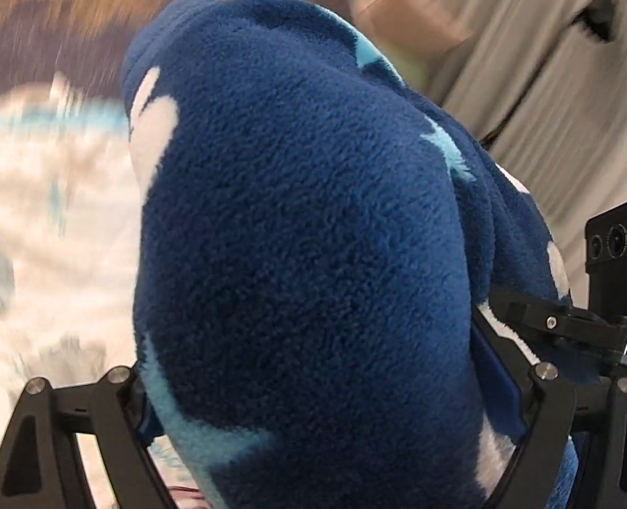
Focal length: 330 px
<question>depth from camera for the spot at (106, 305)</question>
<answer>34 cm</answer>
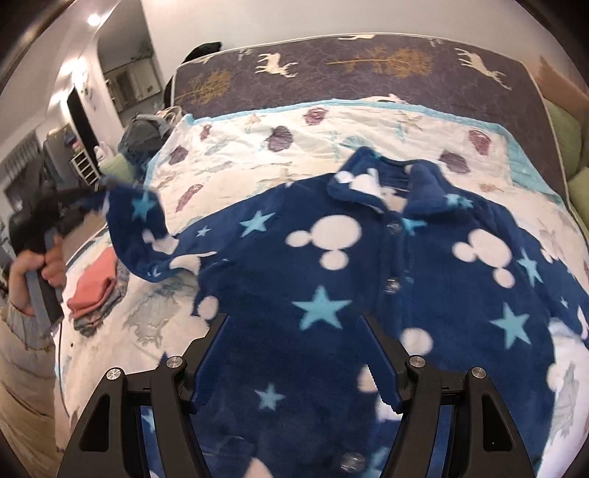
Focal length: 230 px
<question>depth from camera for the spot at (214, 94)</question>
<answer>88 cm</answer>
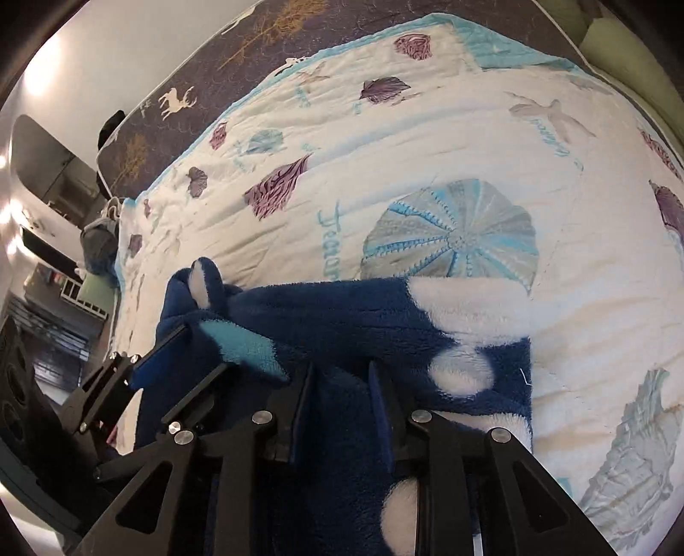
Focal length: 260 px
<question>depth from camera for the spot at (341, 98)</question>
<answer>42 cm</answer>
